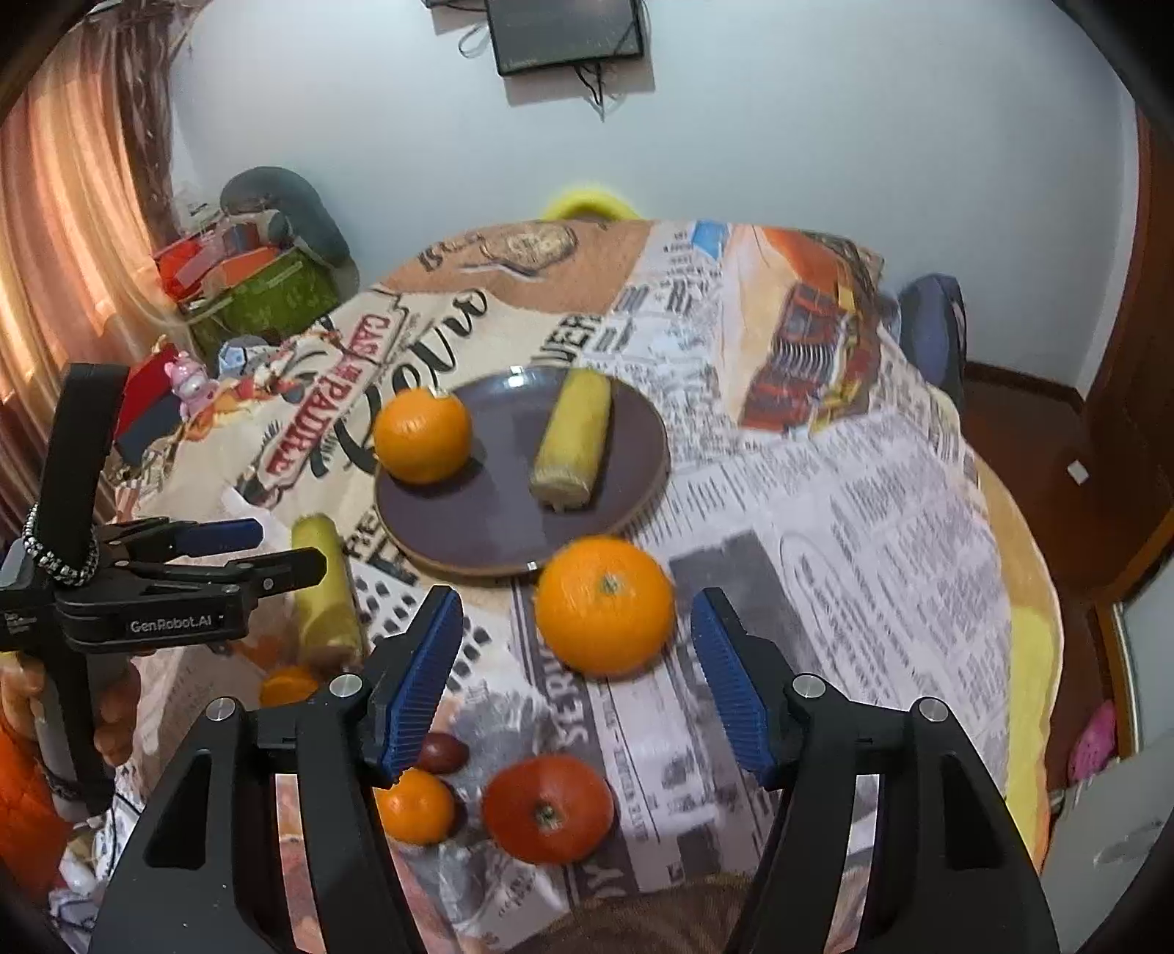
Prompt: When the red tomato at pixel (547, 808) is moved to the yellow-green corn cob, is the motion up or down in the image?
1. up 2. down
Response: 1

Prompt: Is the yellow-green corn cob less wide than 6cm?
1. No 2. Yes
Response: 2

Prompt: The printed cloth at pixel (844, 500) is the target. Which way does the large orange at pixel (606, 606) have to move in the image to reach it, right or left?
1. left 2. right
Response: 2

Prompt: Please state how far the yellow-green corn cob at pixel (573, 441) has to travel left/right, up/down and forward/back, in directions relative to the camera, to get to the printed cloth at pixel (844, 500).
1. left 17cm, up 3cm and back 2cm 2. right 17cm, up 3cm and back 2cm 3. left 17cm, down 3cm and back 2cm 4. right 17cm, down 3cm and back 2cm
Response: 4

